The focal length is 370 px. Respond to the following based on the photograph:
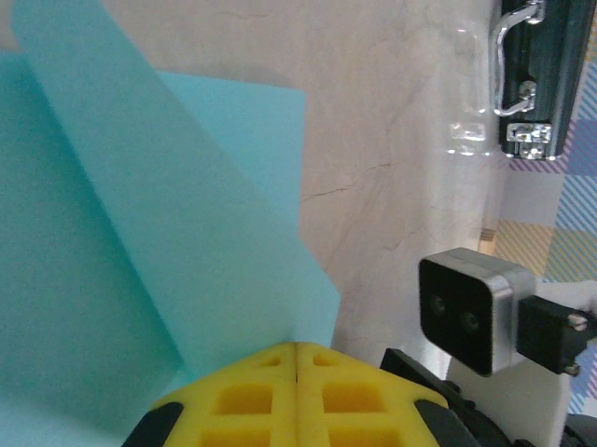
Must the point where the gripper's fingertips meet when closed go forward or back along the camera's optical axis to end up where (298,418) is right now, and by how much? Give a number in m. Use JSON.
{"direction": "back", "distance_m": 0.033}

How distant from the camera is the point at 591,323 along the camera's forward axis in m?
0.127

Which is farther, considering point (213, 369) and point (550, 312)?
point (550, 312)

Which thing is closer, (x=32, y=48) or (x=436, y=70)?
(x=32, y=48)

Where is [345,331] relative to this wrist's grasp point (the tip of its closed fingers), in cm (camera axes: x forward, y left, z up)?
(8.7, -2.5, -1.7)

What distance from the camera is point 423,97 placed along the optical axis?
0.209m

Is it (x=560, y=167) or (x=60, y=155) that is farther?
(x=560, y=167)

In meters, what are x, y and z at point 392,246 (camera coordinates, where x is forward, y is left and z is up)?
(0.211, -0.057, -0.012)

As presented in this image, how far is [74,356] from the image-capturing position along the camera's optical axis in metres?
0.073

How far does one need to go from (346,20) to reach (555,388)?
15.7 centimetres

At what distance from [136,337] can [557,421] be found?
6.11 inches

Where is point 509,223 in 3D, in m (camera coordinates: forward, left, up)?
(0.627, -0.374, 0.003)

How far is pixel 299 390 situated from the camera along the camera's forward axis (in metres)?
0.067

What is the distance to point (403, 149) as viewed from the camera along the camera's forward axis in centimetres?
19.8

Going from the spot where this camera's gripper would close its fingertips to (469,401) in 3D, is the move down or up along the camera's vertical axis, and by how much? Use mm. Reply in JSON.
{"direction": "down", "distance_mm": 45}

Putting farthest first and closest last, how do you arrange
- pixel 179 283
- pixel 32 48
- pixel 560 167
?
pixel 560 167 → pixel 179 283 → pixel 32 48

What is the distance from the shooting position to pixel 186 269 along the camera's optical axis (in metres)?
0.076

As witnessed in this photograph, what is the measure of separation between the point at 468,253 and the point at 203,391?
134 mm

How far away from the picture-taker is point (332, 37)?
12.7 centimetres

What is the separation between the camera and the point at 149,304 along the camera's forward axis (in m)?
0.085

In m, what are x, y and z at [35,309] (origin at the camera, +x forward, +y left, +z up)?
(0.066, 0.047, -0.016)

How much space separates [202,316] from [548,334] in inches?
4.70

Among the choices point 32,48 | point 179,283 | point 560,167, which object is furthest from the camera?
point 560,167

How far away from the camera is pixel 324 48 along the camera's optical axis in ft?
0.408

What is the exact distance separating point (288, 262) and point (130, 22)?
0.061m

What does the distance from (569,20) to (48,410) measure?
16.65 inches

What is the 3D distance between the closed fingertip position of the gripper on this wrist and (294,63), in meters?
0.087
